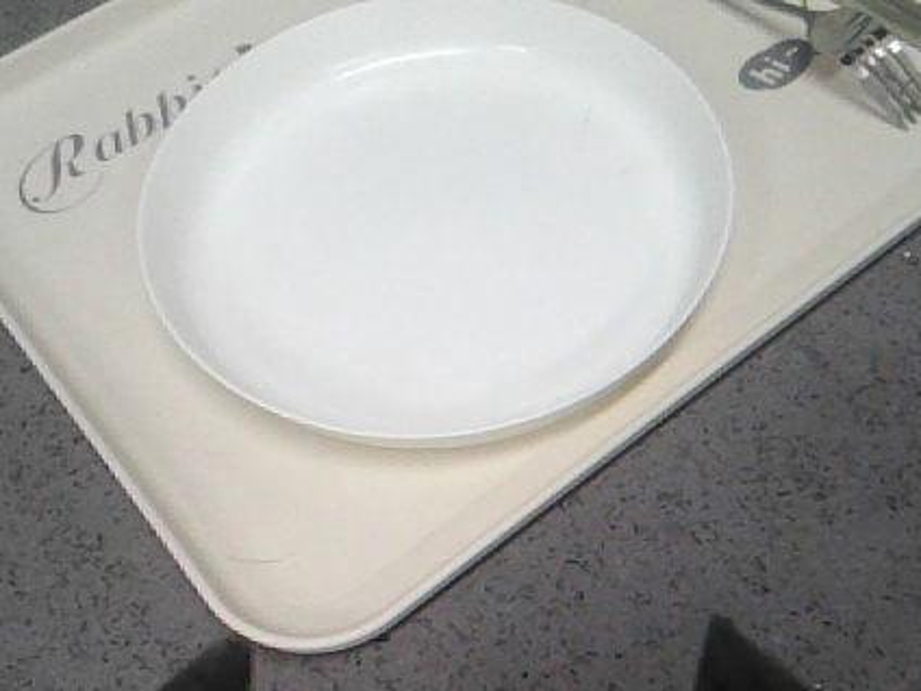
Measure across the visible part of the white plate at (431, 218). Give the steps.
True size ≈ 18.1 cm
Opposite edges: (140, 222), (728, 222)
Size in pixels = 728 - 140 = 588 px
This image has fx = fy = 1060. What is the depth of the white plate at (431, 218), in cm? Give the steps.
Distance = focal length · true size / size in pixels = 1060 · 18.1 / 588 = 32.6 cm
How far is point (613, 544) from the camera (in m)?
0.29
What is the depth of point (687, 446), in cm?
30.2
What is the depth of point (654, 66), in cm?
35.4
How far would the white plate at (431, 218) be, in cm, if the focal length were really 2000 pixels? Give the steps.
Distance = focal length · true size / size in pixels = 2000 · 18.1 / 588 = 61.6 cm
